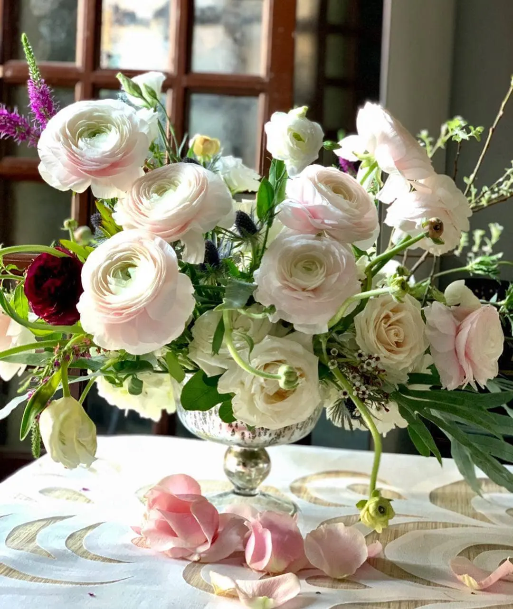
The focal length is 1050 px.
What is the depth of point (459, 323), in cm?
108.0
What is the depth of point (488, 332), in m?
1.063
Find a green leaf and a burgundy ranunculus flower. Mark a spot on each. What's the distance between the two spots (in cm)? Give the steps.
Green leaf: at (38, 402), depth ≈ 104.2 cm
Burgundy ranunculus flower: at (55, 287), depth ≈ 102.2 cm
Gap in the image plane ≈ 11.6 cm
Depth gap = 104.2 − 102.2 = 2.0 cm
Total distance = √(gap in the image plane² + depth gap²) = √(11.6² + 2.0²) = 11.8 cm
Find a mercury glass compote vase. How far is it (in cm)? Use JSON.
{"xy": [246, 456], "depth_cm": 127.6}
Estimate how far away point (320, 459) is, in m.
1.499
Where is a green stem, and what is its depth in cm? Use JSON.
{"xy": [368, 424], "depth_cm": 104.2}
